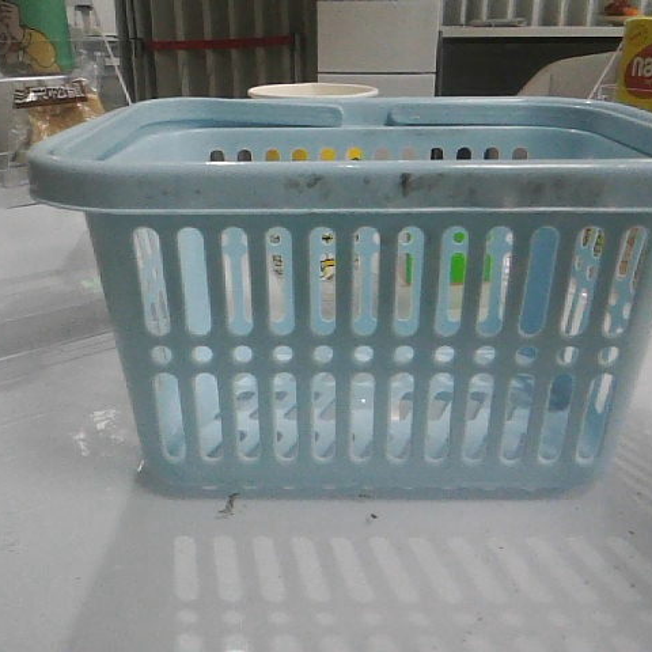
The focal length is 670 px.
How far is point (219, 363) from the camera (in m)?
0.317
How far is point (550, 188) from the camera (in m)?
0.259
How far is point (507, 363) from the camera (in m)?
0.315
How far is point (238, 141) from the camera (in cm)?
46.3
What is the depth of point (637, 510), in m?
0.347
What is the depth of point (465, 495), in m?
0.362
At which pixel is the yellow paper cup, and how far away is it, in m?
(302, 91), 0.681 m
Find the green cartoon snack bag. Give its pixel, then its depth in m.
(30, 37), 0.589 m
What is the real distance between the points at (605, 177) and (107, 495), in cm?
29.1
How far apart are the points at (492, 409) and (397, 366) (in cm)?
5.4
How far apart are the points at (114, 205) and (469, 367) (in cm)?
17.3
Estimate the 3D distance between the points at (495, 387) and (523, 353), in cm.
2.2
